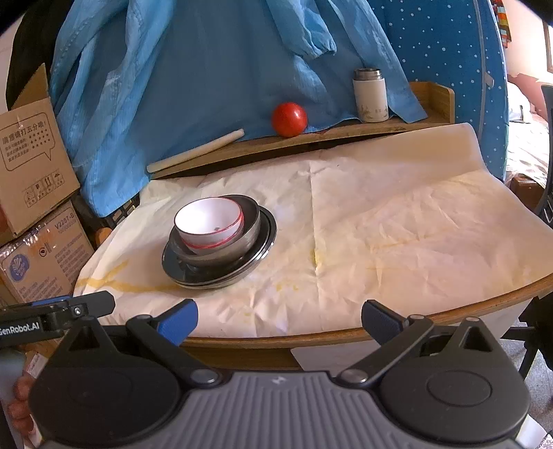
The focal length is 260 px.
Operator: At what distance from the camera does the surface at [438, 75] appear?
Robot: The range from the camera to the surface at [438, 75] is 41.0cm.
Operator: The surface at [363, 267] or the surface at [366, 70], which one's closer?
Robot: Of the two, the surface at [366, 70] and the surface at [363, 267], the one nearest the camera is the surface at [363, 267].
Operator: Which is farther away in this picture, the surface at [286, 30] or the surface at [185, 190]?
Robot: Comparing the surface at [286, 30] with the surface at [185, 190], the object at greater depth is the surface at [185, 190].
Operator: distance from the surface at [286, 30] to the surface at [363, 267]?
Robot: The vector from the surface at [286, 30] to the surface at [363, 267] has a length of 39.8cm.
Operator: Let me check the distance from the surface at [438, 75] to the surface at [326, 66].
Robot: The distance from the surface at [438, 75] to the surface at [326, 66] is 26.9cm.
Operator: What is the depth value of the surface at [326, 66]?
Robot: Seen from the camera, the surface at [326, 66] lies at a depth of 43.6cm.
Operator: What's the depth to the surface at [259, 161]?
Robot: From the look of it, the surface at [259, 161] is 53.7cm from the camera.
